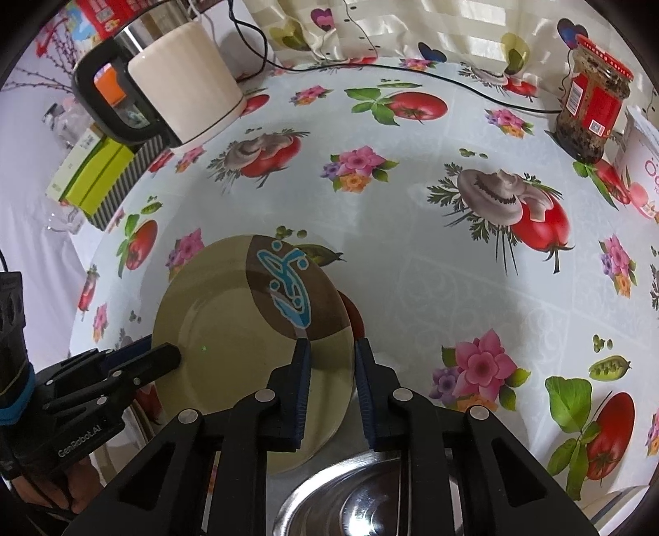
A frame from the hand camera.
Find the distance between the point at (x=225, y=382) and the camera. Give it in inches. 5.5
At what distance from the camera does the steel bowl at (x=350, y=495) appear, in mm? 106
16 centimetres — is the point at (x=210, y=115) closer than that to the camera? no
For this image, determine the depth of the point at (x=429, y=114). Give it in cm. 20.0
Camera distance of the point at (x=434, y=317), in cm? 13.4
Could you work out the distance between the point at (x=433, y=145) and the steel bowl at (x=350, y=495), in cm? 26.2
